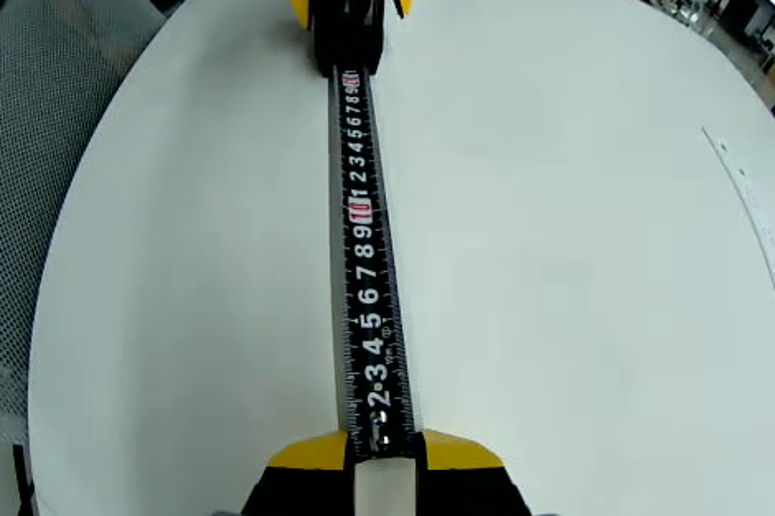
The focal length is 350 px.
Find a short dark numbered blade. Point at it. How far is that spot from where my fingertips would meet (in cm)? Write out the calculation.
Where the fingertips would meet: at (398, 430), depth ≈ 12.5 cm
Short dark numbered blade: at (380, 424), depth ≈ 11.5 cm
Forward = object depth - fingertip depth = 11.5 - 12.5 = -1.0 cm
Right of the fingertips ≈ -0.7 cm
Down from the fingertips ≈ -0.7 cm
Total distance = √(forward² + right² + down²) = √((-1.0)² + (-0.7)² + (-0.7)²) = 1.4 cm
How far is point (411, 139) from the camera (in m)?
0.18
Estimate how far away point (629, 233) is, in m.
0.17
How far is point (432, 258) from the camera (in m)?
0.16
